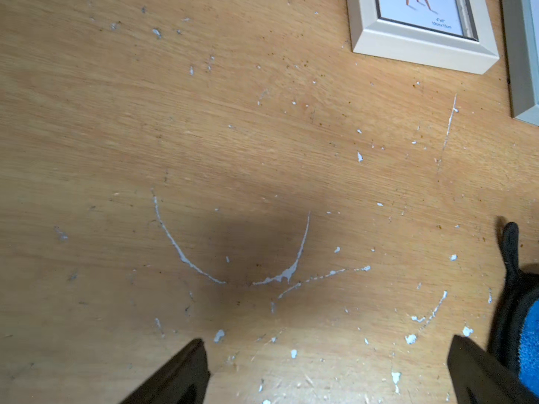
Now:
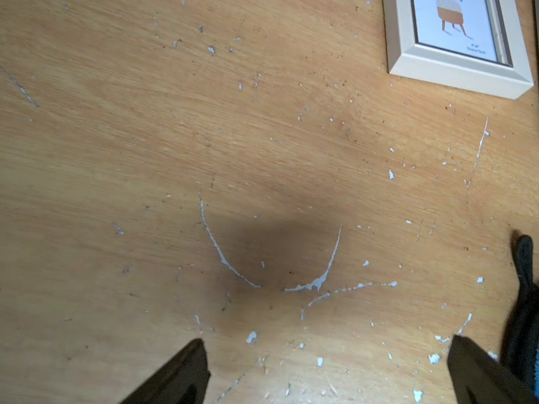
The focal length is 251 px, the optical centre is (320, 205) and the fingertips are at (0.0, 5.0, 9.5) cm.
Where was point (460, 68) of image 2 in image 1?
[426, 44]
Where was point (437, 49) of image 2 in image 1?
[401, 24]
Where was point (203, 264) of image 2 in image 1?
[161, 264]
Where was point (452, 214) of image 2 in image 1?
[424, 193]
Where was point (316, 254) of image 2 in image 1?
[284, 244]
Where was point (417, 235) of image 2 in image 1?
[389, 217]
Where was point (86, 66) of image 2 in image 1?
[9, 54]
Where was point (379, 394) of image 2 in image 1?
[356, 380]
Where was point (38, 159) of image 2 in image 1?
out of view
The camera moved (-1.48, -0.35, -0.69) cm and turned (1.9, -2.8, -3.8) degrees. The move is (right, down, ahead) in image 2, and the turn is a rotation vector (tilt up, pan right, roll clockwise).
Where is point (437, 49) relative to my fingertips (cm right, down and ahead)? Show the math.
Match in image 1: (401, 24)
Lens distortion: small
Corrected for the turn = (401, 24) rotated by (-1.9, 2.8, 3.8) degrees = (424, 39)
Shift in x = 424 - 437 = -13 px
Pixels from centre = 424 - 320 = 104 px
Depth = (focal length × move right - pixels from centre × move ahead) / shift = (251 × (-1.48) - 104 × (-0.69)) / (-13) = (-371.48 - (-71.76)) / (-13) = -299.72 / (-13) = 23.1 cm
Right of the camera ≈ 10.7 cm
Down from the camera ≈ -13.5 cm
Offset = (right, down, depth) - fingertips = (10.7, -13.5, 23.1) - (0.0, 5.0, 9.5) = (10.7, -18.5, 13.6) cm
Between the fingers? no
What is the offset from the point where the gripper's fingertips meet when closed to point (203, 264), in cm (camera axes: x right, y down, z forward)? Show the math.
Match in image 1: (161, 264)
Lens distortion: small
Corrected for the turn = (161, 264) rotated by (-1.9, 2.8, 3.8) degrees = (173, 261)
Shift in x = 173 - 203 = -30 px
Pixels from centre = 173 - 320 = -147 px
Depth = (focal length × move right - pixels from centre × move ahead) / shift = (251 × (-1.48) - (-147) × (-0.69)) / (-30) = (-371.48 - 101.43) / (-30) = -472.91 / (-30) = 15.8 cm
Right of the camera ≈ -7.4 cm
Down from the camera ≈ 3.5 cm
Offset = (right, down, depth) - fingertips = (-7.4, 3.5, 15.8) - (0.0, 5.0, 9.5) = (-7.4, -1.5, 6.3) cm
Between the fingers? no
